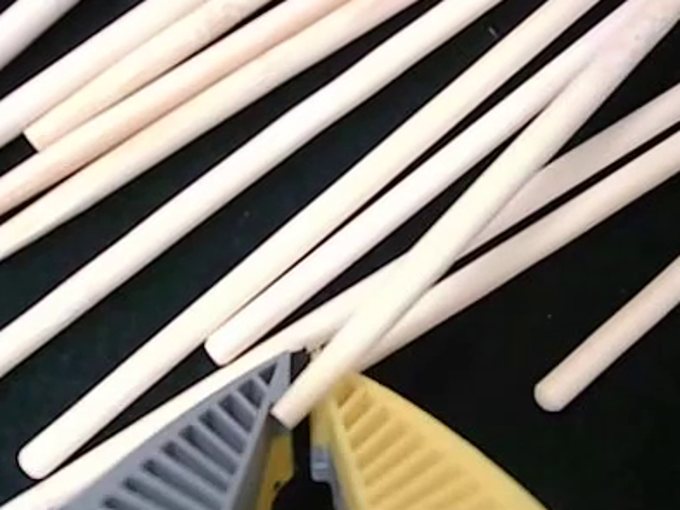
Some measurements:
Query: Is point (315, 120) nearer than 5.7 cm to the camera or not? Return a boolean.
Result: False
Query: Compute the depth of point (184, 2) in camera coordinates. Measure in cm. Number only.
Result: 13
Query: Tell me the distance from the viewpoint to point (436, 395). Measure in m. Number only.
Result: 0.13
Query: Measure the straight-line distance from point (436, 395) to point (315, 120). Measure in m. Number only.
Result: 0.05
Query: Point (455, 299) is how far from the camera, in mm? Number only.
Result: 127
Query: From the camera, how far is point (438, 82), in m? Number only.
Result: 0.13
